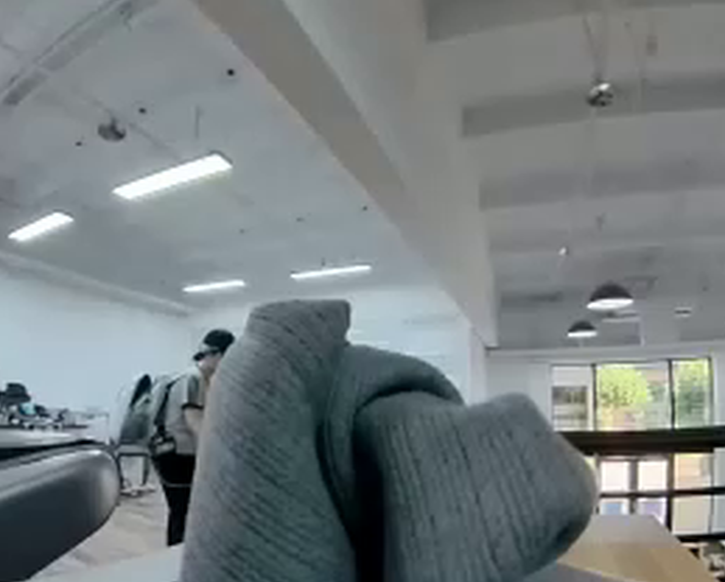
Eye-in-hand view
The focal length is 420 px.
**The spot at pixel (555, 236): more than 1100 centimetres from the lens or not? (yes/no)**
no

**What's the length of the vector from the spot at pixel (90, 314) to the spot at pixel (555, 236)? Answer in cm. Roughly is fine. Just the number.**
704

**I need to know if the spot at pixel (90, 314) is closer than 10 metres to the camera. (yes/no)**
yes

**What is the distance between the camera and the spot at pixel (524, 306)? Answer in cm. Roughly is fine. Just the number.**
707

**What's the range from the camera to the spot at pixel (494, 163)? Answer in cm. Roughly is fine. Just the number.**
453

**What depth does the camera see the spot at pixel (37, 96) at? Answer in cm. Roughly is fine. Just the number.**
290

